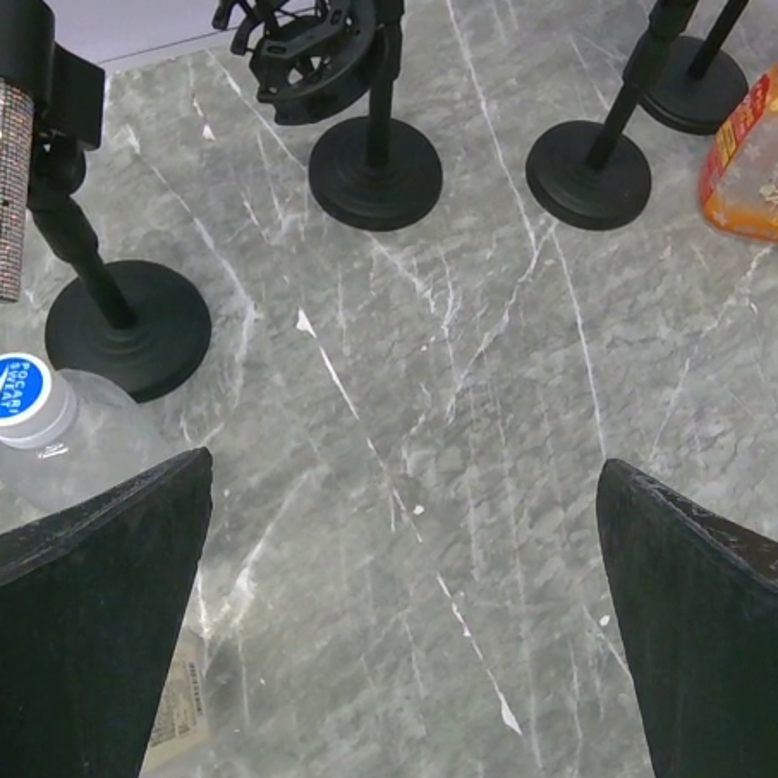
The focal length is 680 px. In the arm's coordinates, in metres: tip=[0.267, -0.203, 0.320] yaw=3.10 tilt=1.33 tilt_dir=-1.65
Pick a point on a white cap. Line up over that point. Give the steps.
White cap: at (18, 397)
Going straight down, the gripper lands at: (352, 621)
Error right in the image ≈ -0.130 m
Error up in the image ≈ 0.051 m
Image right, in the arm's axes = (cos(yaw), sin(yaw)) = (cos(3.10), sin(3.10)) = (-0.999, 0.042)
Image up, in the arm's axes = (-sin(yaw), cos(yaw)) = (-0.042, -0.999)
Move = error right × image right + error up × image up = -0.130 × (-0.999, 0.042) + 0.051 × (-0.042, -0.999) = (0.128, -0.056) m
Goal = tip + move = (0.267, -0.203) + (0.128, -0.056) = (0.395, -0.259) m
Length of the move = √(0.128² + (-0.056)²) = 0.140 m
Lined up already (within 0.02 m)? 0.140 ≥ 0.02, so no
